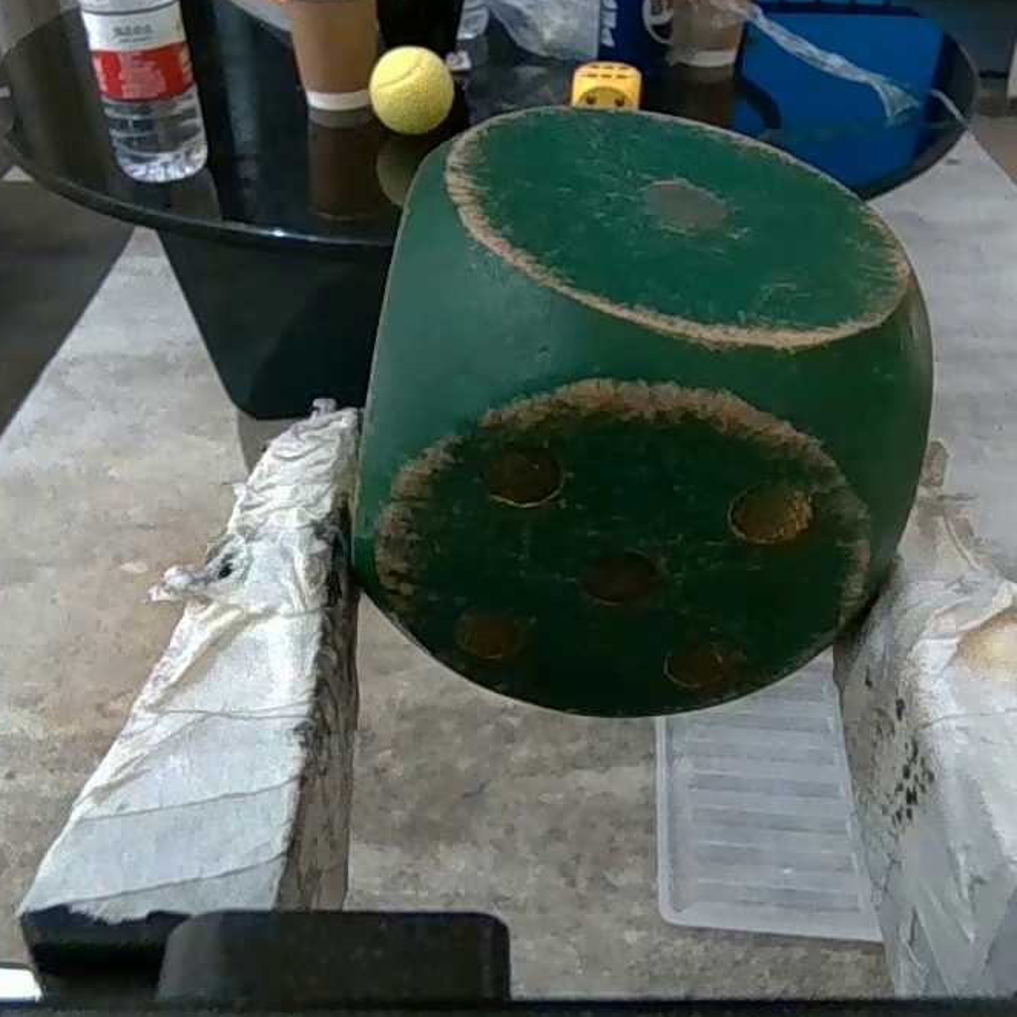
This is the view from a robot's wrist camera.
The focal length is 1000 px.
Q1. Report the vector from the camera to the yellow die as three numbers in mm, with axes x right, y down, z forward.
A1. (77, -326, 749)

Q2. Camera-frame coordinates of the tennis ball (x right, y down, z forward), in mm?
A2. (-72, -331, 747)

